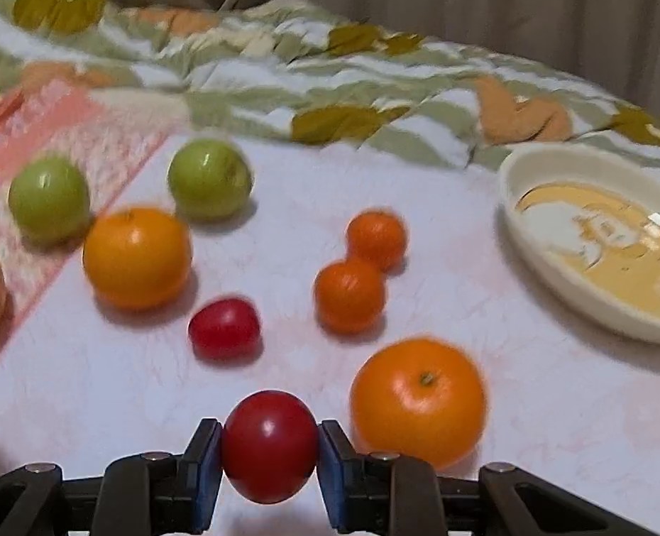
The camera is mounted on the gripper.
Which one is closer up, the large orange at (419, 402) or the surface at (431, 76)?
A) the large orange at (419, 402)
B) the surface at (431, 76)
A

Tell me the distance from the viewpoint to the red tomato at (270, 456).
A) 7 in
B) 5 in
B

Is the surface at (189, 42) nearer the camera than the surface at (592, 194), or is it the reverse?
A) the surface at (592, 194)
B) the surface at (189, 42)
A

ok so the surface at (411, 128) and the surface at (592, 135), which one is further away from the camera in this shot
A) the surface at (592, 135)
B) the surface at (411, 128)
A

